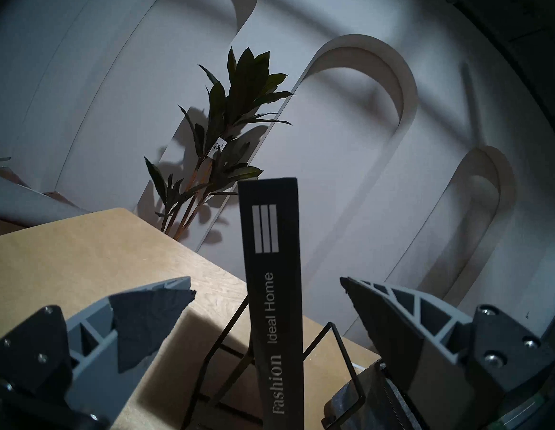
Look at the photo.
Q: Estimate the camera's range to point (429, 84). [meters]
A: 1.45 m
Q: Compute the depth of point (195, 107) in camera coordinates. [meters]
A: 1.40 m
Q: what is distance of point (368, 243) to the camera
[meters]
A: 1.62 m
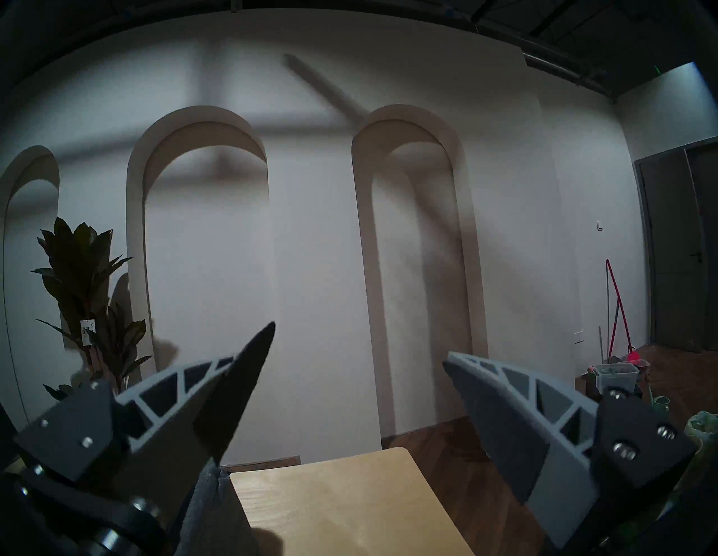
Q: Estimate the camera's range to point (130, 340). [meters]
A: 1.24 m
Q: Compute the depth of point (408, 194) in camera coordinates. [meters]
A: 1.87 m
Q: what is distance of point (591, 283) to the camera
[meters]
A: 2.23 m
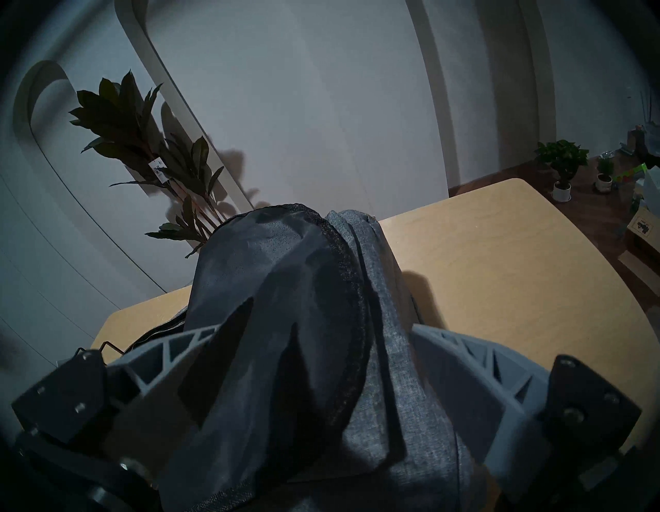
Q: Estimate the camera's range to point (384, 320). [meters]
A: 0.15 m
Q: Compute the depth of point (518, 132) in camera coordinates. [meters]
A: 1.47 m
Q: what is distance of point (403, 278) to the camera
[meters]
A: 0.35 m
